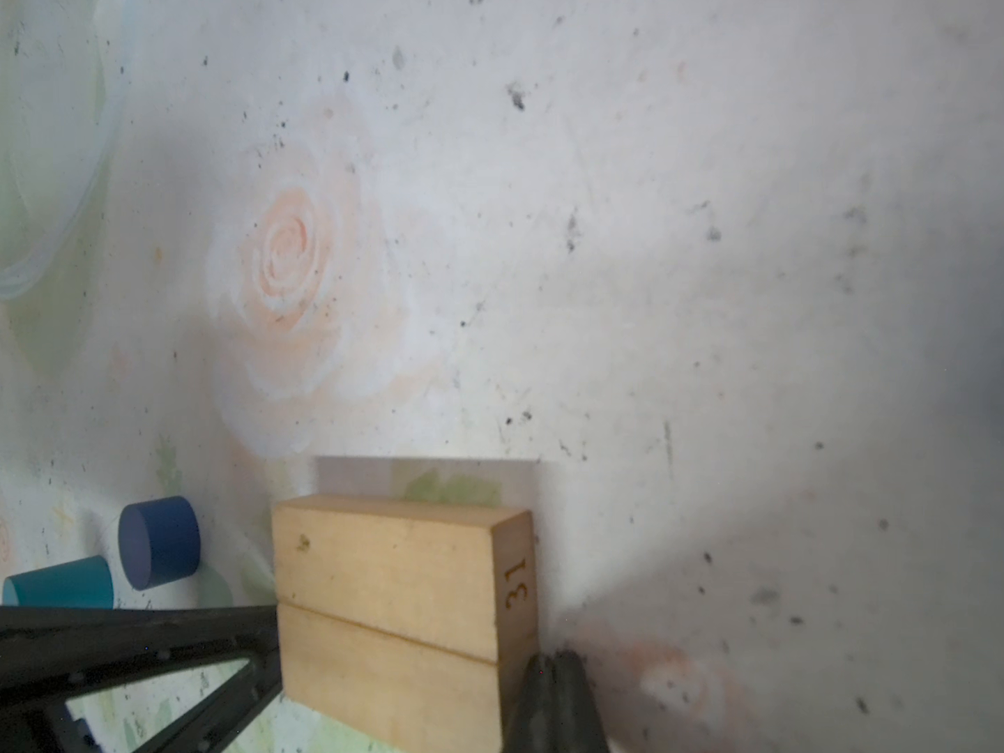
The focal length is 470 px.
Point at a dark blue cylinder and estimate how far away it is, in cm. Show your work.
Position in the image: (159, 528)
Edges: (151, 501), (166, 582)
Apparent size = sqrt((166 - 151)**2 + (582 - 501)**2) = 82 px
Physical size ~ 2.8 cm
Depth = focal length * physical size / apparent size = 470 * 2.8 / 82 = 16.0 cm
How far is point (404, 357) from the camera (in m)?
0.117
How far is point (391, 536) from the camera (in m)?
0.101
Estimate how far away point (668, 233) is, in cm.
8.3
